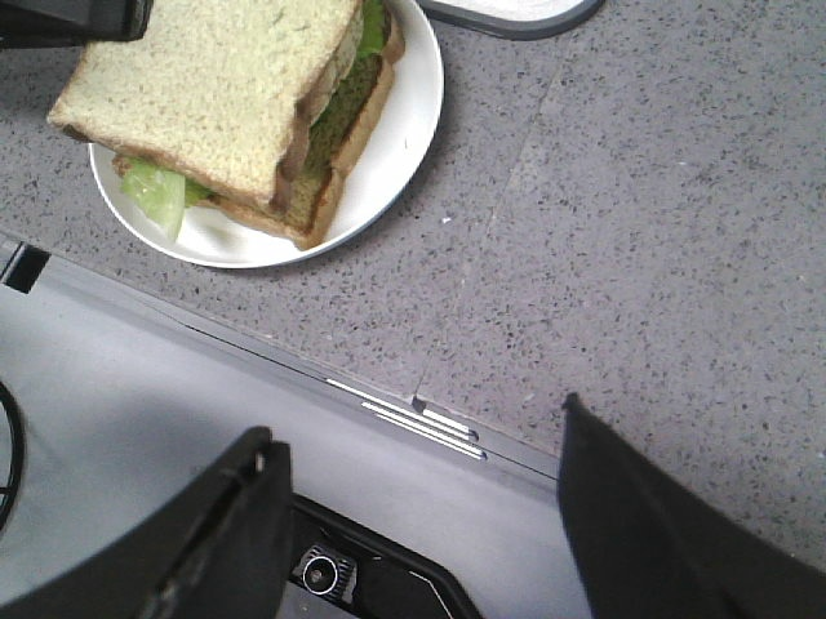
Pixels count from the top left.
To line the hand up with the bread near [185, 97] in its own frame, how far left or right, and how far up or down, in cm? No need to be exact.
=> left 10 cm, up 5 cm
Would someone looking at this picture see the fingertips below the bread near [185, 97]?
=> yes
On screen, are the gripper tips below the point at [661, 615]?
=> no
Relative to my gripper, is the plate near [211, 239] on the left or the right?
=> left
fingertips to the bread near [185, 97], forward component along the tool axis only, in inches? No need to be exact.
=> 7 in
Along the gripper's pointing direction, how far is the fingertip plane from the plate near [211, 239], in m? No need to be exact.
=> 0.21 m
